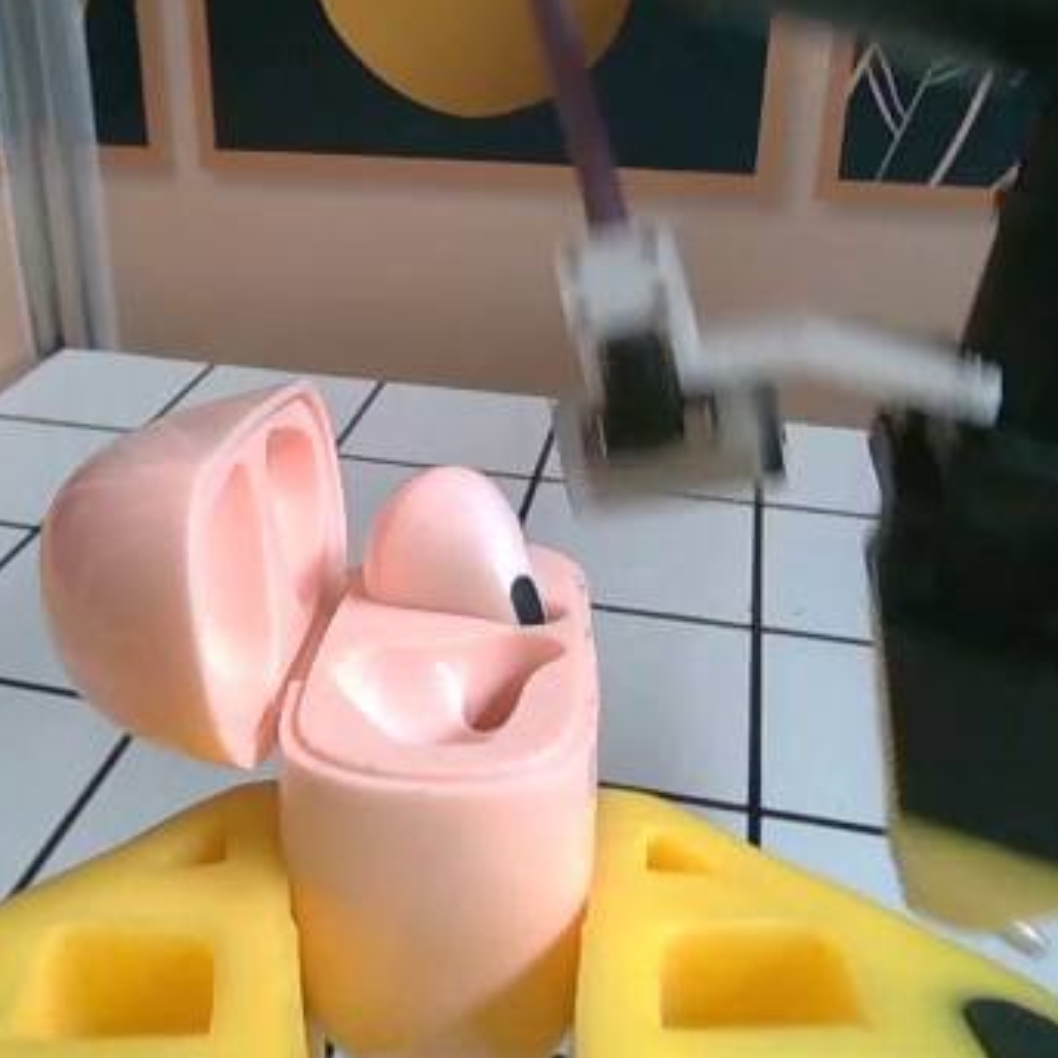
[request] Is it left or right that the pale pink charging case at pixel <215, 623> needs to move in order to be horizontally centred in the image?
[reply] right
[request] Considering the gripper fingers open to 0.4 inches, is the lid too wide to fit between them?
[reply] yes
